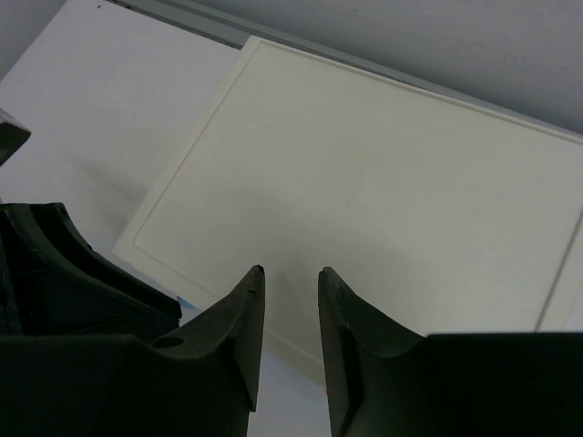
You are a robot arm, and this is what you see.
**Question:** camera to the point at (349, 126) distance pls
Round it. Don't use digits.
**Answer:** Eight inches.

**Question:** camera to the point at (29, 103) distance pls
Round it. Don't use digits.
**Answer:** Twenty inches.

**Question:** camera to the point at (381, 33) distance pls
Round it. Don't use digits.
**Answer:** Sixteen inches.

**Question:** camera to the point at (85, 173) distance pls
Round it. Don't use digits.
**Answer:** Seventeen inches.

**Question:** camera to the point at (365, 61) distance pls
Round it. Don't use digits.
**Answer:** Seventeen inches.

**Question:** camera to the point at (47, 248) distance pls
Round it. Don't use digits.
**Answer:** Eight inches.

